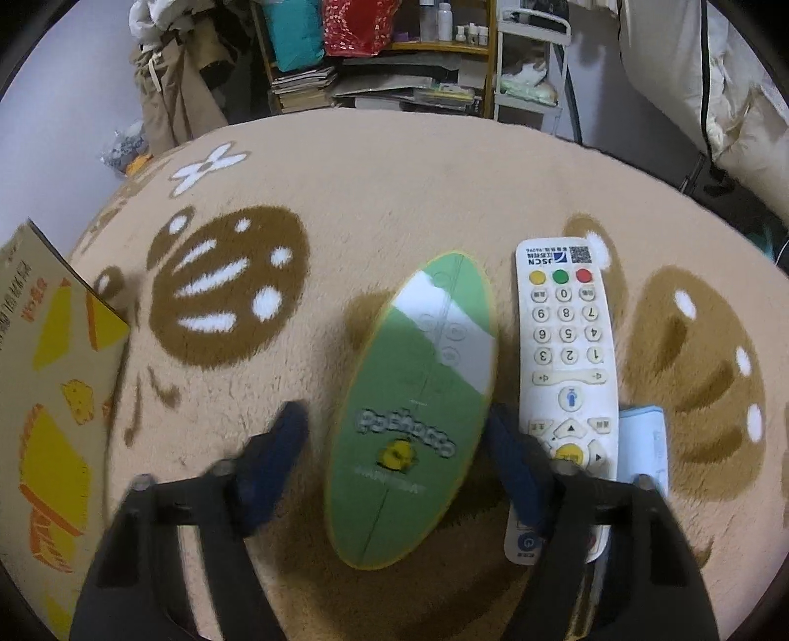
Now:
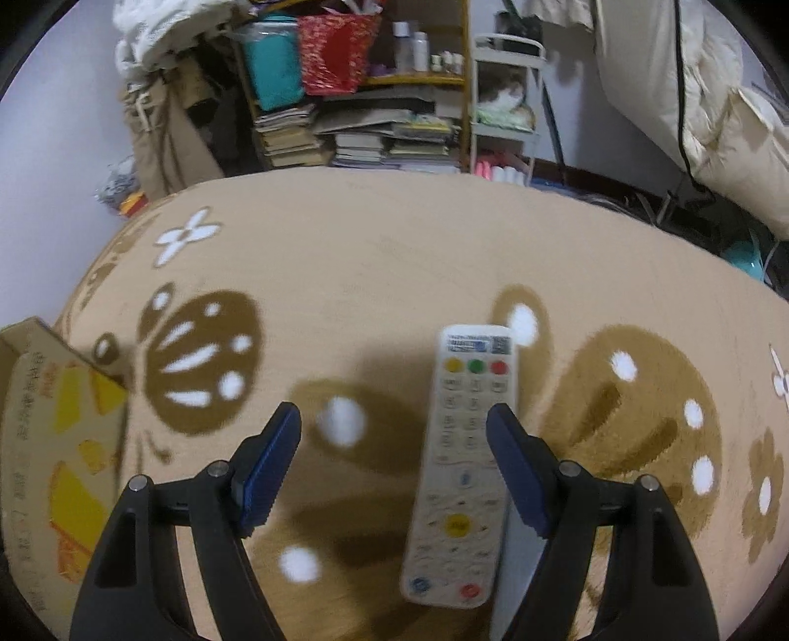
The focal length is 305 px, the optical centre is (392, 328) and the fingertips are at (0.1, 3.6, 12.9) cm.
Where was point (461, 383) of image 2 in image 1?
[547, 294]
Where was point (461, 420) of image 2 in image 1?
[556, 333]
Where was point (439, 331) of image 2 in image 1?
[510, 248]
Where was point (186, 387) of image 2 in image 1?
[205, 310]
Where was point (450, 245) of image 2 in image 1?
[509, 174]
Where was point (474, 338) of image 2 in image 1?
[552, 249]
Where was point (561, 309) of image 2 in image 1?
[627, 244]
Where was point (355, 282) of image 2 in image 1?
[413, 199]
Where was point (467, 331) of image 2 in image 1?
[544, 243]
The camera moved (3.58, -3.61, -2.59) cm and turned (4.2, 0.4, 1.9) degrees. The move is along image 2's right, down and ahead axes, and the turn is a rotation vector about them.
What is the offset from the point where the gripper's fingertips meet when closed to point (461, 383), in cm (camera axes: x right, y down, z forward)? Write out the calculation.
Match in image 1: (547, 294)
Lens distortion: too large to triangulate
Estimated depth ≈ 14.5 cm
Right of the camera = (x − centre x) × depth / focal length = (461 − 392) × 14.5 / 305 = 3.3 cm
Down from the camera = (y − centre y) × depth / focal length = (383 − 328) × 14.5 / 305 = 2.6 cm
Offset = (right, down, depth) − fingertips = (3.3, 2.6, 14.5) − (0.1, 3.6, 12.9) = (3.2, -1.0, 1.6) cm
If I closed now, would that point be between the fingertips? no
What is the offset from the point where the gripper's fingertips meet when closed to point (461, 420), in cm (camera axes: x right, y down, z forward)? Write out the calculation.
Match in image 1: (556, 333)
Lens distortion: too large to triangulate
Estimated depth ≈ 13.6 cm
Right of the camera ≈ 3.2 cm
Down from the camera ≈ 4.3 cm
Offset = (right, down, depth) − fingertips = (3.2, 4.3, 13.6) − (0.1, 3.6, 12.9) = (3.1, 0.7, 0.7) cm
If I closed now, would that point be between the fingertips? maybe
